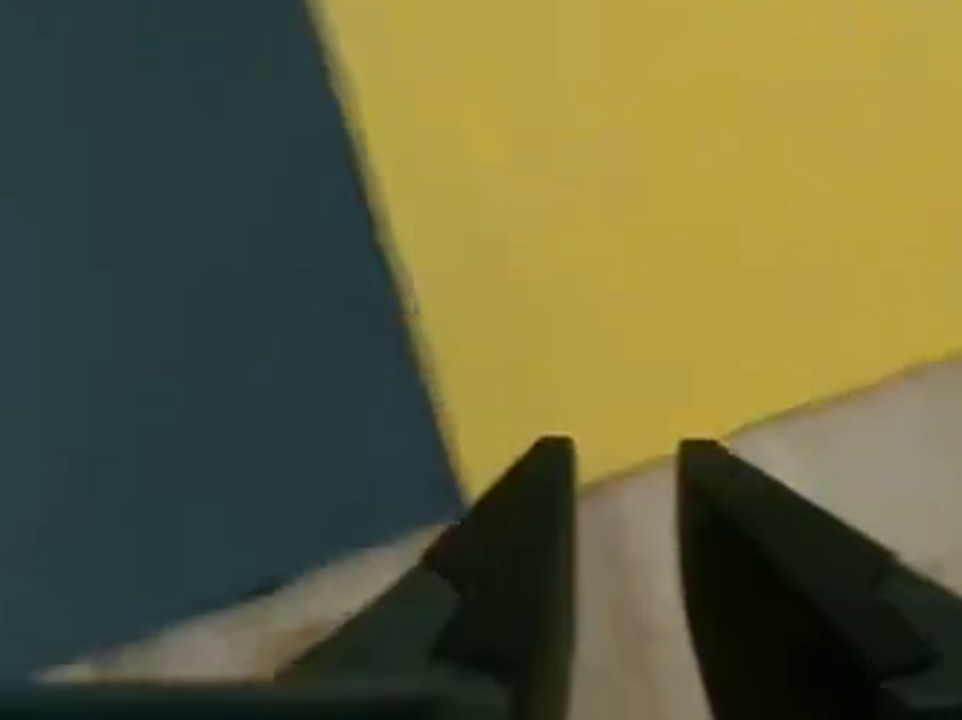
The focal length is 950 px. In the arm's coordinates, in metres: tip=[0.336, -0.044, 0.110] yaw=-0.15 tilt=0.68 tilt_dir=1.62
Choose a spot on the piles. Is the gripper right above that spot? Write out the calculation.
Piles: at (934, 94)
Going straight down, the gripper lands at: (682, 561)
Gap right in the image ≈ 0.070 m
Gap up in the image ≈ 0.118 m
Image right, in the arm's axes = (cos(yaw), sin(yaw)) = (cos(-0.15), sin(-0.15)) = (0.989, -0.149)
Image up, in the arm's axes = (-sin(yaw), cos(yaw)) = (0.149, 0.989)
Move = gap right * image right + gap up * image up = 0.070 * (0.989, -0.149) + 0.118 * (0.149, 0.989) = (0.087, 0.106) m
Goal = tip + move = (0.336, -0.044) + (0.087, 0.106) = (0.423, 0.062) m
Distance to move = sqrt(0.087^2 + 0.106^2) = 0.137 m
Lined up (within 0.02 m)? 0.137 >= 0.02, so no
